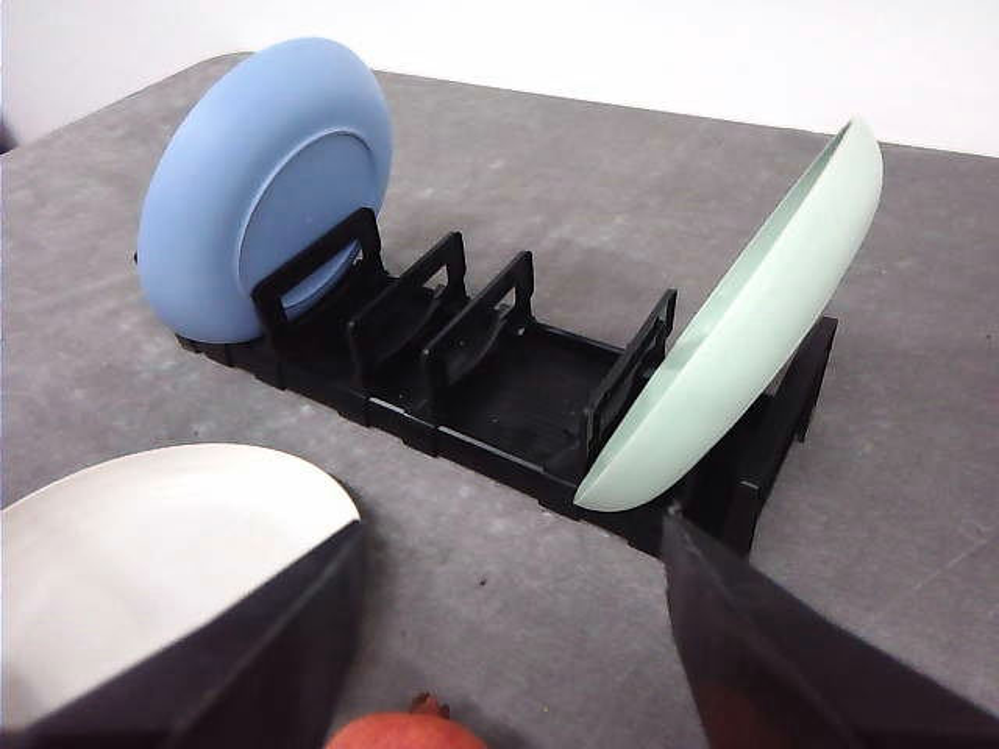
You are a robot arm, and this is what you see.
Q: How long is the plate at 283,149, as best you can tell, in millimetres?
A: Approximately 181 mm.
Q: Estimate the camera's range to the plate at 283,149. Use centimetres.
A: Approximately 36.7 cm.
